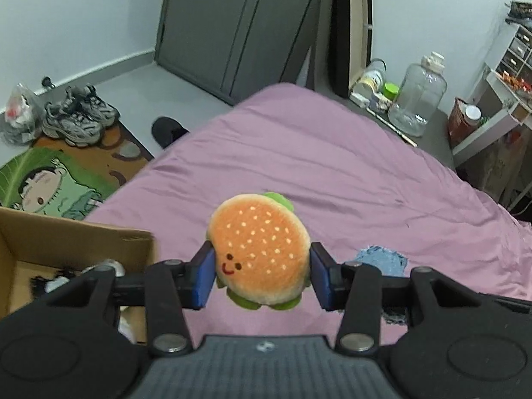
Let's figure out how wide the plush hamburger is. Measure in cm. Use a full sentence.
Answer: To fit around the plush hamburger, the fingers should spread 4.2 centimeters.
Which has the larger depth value, the plush hamburger or the cardboard box near x=21, y=246? Use a full sentence.
Answer: Of the plush hamburger and the cardboard box near x=21, y=246, the more remote from the camera is the cardboard box.
